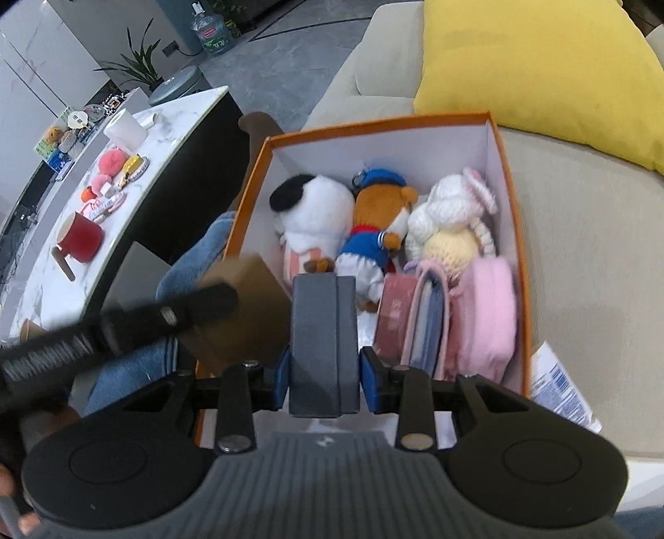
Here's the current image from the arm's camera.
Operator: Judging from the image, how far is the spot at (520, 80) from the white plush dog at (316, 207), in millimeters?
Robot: 310 millimeters
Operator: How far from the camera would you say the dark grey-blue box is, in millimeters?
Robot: 125 millimeters
